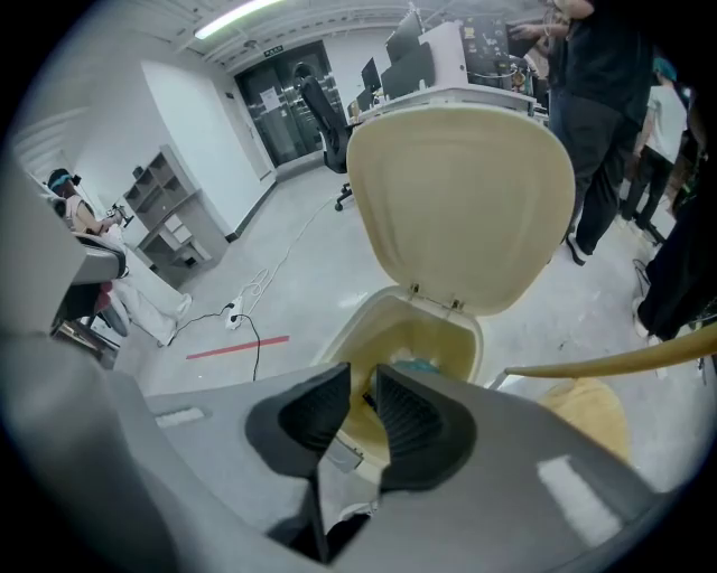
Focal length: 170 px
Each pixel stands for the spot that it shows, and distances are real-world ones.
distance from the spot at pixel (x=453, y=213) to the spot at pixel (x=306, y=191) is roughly 2.427m
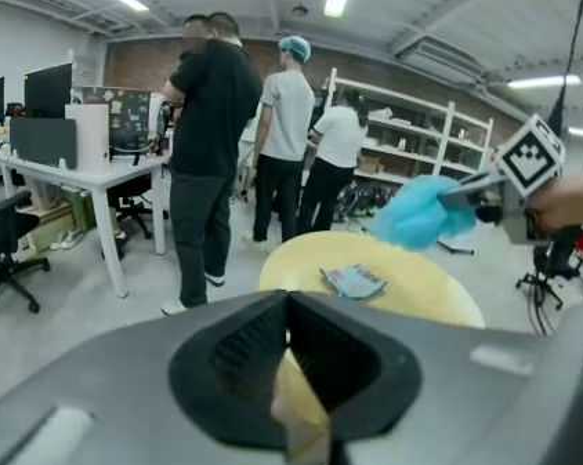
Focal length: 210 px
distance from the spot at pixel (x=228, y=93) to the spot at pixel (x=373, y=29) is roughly 3.263m
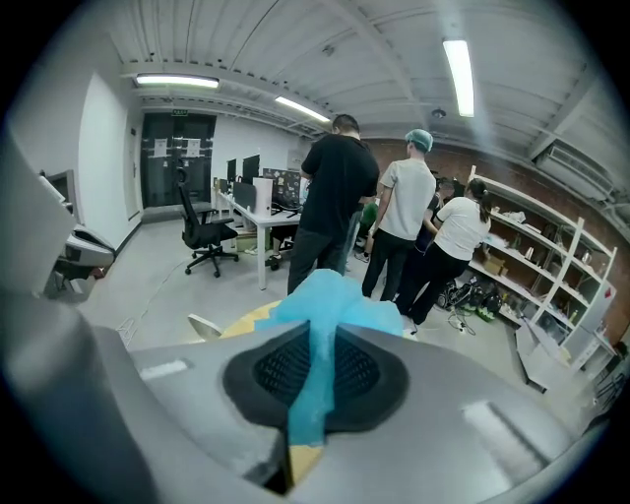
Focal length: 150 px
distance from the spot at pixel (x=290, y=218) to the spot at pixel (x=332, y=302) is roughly 1.339m
